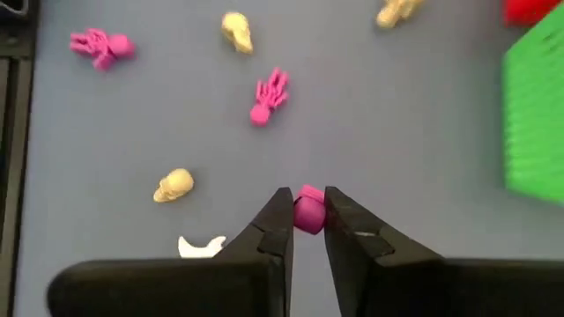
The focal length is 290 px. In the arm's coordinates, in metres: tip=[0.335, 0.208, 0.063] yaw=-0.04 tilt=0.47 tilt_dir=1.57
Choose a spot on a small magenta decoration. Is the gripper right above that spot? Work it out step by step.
Small magenta decoration: pixel (307, 212)
Going straight down, the gripper lands at: (307, 206)
Error right in the image: about 0.000 m
Error up in the image: about -0.002 m
Image right, in the arm's axes = (cos(yaw), sin(yaw)) = (cos(-0.04), sin(-0.04)) = (0.999, -0.040)
Image up, in the arm's axes = (-sin(yaw), cos(yaw)) = (0.040, 0.999)
Move = error right * image right + error up * image up = 0.000 * (0.999, -0.040) + (-0.002) * (0.040, 0.999) = (0.000, -0.002) m
Target = tip + move = (0.335, 0.208) + (0.000, -0.002) = (0.335, 0.206) m
Distance to move = sqrt(0.000^2 + (-0.002)^2) = 0.002 m
Lined up (within 0.02 m)? 0.002 < 0.02, so yes
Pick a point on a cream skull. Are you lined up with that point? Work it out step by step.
Cream skull: pixel (173, 184)
Going straight down, the gripper lands at: (307, 206)
Error right in the image: about -0.070 m
Error up in the image: about 0.009 m
Image right, in the arm's axes = (cos(yaw), sin(yaw)) = (cos(-0.04), sin(-0.04)) = (0.999, -0.040)
Image up, in the arm's axes = (-sin(yaw), cos(yaw)) = (0.040, 0.999)
Move = error right * image right + error up * image up = -0.070 * (0.999, -0.040) + 0.009 * (0.040, 0.999) = (-0.070, 0.012) m
Target = tip + move = (0.335, 0.208) + (-0.070, 0.012) = (0.265, 0.220) m
Distance to move = sqrt((-0.070)^2 + 0.012^2) = 0.071 m
Lined up (within 0.02 m)? 0.071 >= 0.02, so no
